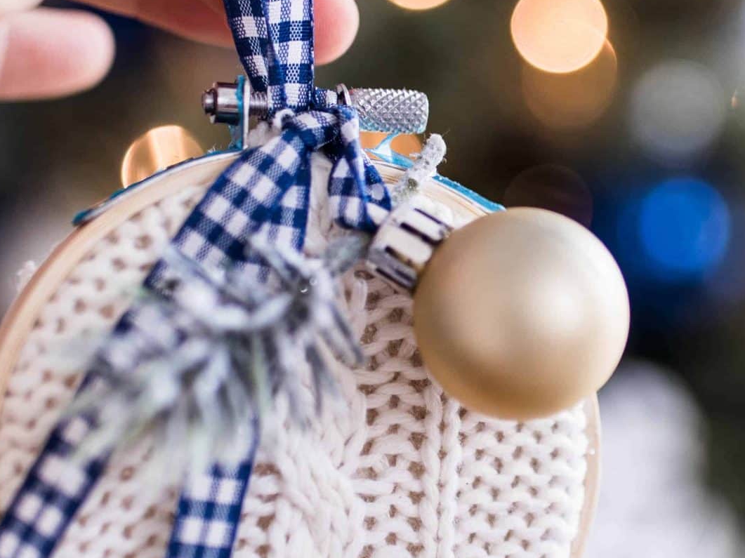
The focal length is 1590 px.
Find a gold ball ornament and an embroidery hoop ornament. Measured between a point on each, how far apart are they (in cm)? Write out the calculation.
Gold ball ornament: pixel (521, 315), depth ≈ 19.7 cm
Embroidery hoop ornament: pixel (212, 387), depth ≈ 19.4 cm
Offset across the image ≈ 3.9 cm
Depth offset = 19.7 - 19.4 = 0.3 cm
Total distance = sqrt(offset across the image^2 + depth offset^2) = sqrt(3.9^2 + 0.3^2) = 3.9 cm
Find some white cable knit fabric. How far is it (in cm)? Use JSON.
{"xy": [320, 530], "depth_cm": 21.4}
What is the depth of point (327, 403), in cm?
21.2
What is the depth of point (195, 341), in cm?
19.6
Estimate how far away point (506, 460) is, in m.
0.22
